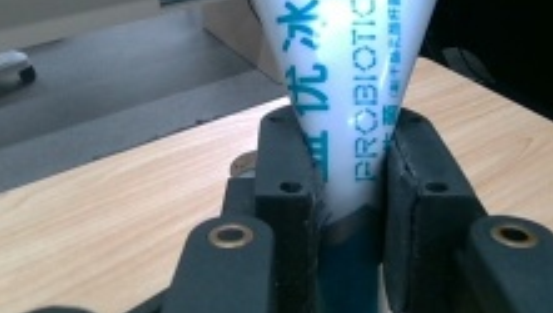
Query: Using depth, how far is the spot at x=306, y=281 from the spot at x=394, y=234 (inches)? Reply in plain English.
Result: That's roughly 0.7 inches.
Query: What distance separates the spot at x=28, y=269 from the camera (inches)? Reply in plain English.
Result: Its depth is about 14.2 inches.
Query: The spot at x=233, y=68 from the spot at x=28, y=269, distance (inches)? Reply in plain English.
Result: They're about 61.7 inches apart.
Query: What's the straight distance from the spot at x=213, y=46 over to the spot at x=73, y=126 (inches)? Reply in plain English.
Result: Looks like 25.0 inches.
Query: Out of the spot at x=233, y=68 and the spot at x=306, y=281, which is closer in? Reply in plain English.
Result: It's the spot at x=306, y=281.
